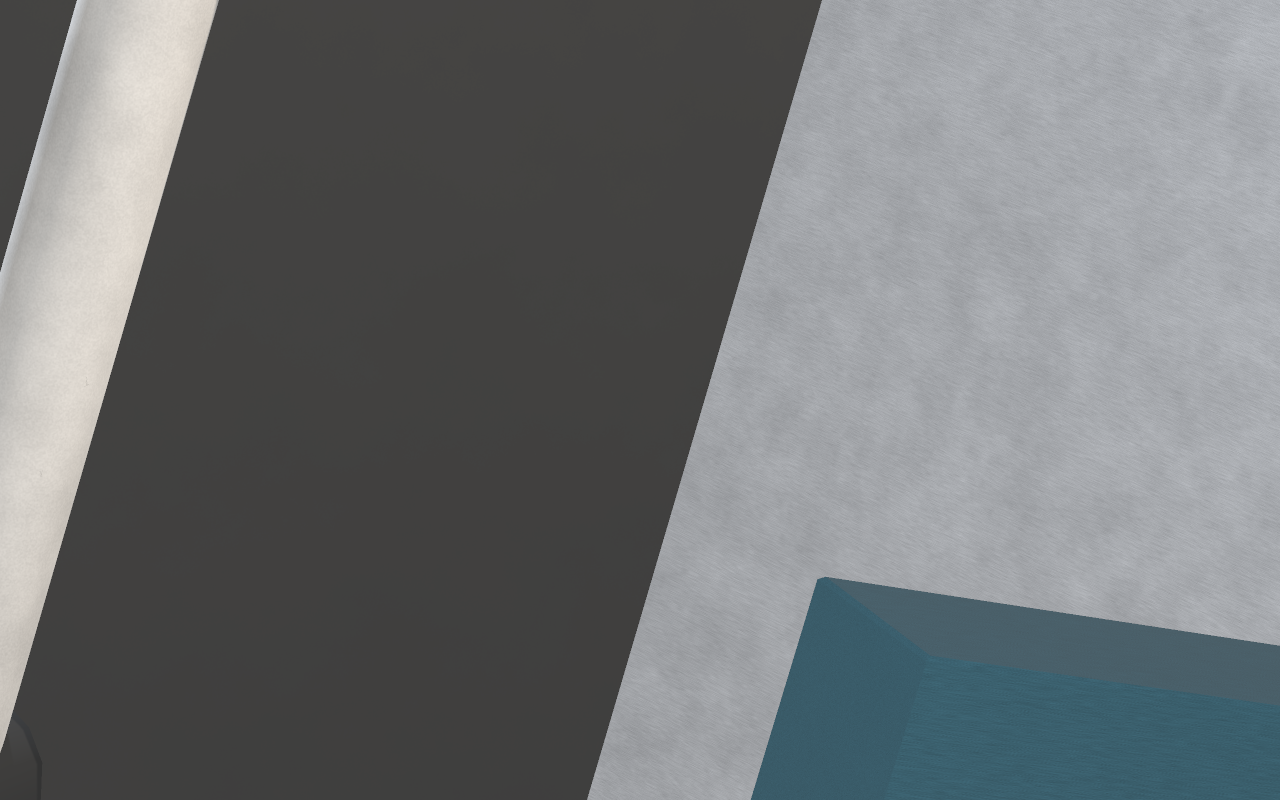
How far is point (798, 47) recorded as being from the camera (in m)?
1.75

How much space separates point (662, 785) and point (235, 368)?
2.49 metres

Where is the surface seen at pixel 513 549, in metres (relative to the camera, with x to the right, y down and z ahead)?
(-0.054, 0.063, 1.772)

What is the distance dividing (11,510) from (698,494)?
9.378ft

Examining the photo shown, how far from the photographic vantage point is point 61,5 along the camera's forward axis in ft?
5.29

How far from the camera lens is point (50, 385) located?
126.1cm

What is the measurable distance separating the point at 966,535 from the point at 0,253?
2.36 m

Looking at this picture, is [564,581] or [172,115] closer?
[172,115]

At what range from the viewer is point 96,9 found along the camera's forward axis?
4.067 ft

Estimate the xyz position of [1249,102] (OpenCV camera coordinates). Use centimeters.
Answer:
(54.5, -26.6, 373.5)

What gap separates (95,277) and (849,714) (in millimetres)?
1901

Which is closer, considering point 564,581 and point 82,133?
point 82,133

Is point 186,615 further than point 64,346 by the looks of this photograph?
Yes

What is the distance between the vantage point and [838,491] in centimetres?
401.1

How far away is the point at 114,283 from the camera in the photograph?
126.0 centimetres

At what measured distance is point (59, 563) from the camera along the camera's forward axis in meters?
1.69

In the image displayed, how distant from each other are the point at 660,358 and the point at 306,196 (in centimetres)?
18.2

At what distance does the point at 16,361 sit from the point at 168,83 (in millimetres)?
96

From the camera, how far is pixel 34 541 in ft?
4.19

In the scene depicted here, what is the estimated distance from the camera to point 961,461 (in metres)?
3.92

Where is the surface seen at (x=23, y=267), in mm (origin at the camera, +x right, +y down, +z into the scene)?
(-186, -40, 1257)
